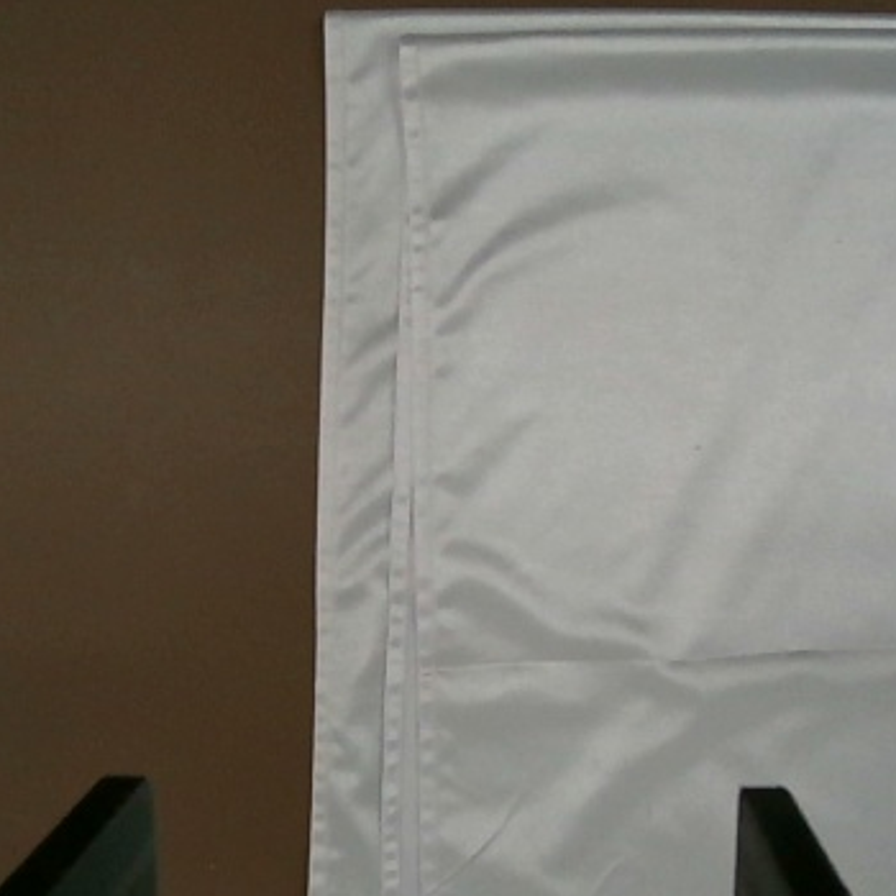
left shift needed to align gripper with the cloth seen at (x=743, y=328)? no
In the gripper's frame of reference, is the cloth up or down from the jaws' axis, and how much? Measure in metres. up by 0.099 meters
Robot self-check: advance 1 meter in gripper direction; still short of the cloth? no
